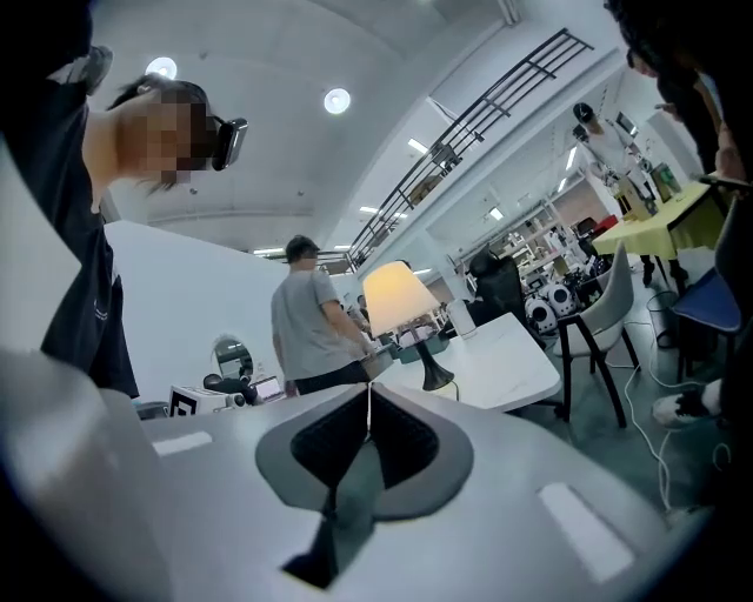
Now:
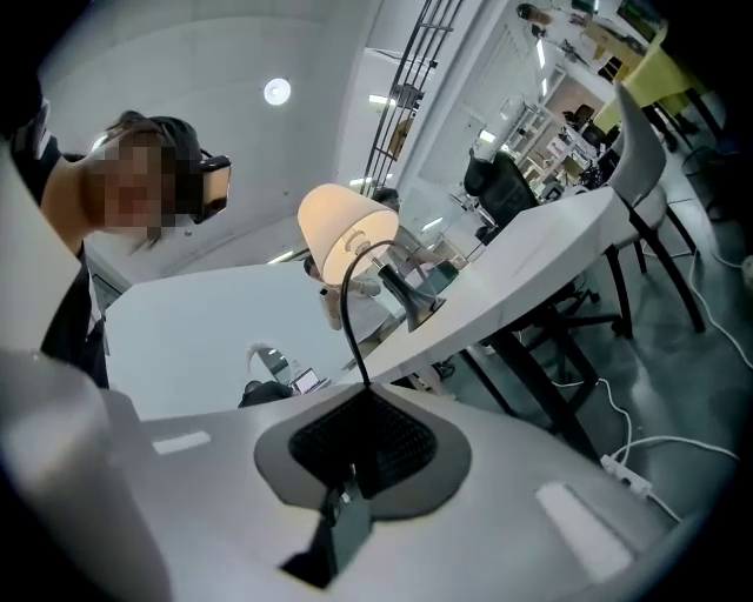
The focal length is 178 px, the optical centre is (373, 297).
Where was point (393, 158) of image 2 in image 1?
[410, 204]
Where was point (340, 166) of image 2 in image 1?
[358, 192]
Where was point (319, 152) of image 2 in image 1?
[346, 170]
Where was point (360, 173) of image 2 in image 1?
[375, 204]
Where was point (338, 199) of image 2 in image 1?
[409, 283]
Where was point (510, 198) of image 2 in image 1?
[502, 290]
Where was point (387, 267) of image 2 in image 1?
[422, 341]
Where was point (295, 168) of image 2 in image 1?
[318, 176]
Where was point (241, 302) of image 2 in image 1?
[224, 287]
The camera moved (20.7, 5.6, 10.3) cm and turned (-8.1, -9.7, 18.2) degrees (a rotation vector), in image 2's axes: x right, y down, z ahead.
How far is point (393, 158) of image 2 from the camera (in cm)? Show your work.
Match in image 1: (410, 204)
Lens distortion: too large to triangulate
Depth ≈ 298.0 cm
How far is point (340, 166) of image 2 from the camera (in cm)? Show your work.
Match in image 1: (358, 192)
Lens distortion: too large to triangulate
Depth ≈ 445.5 cm
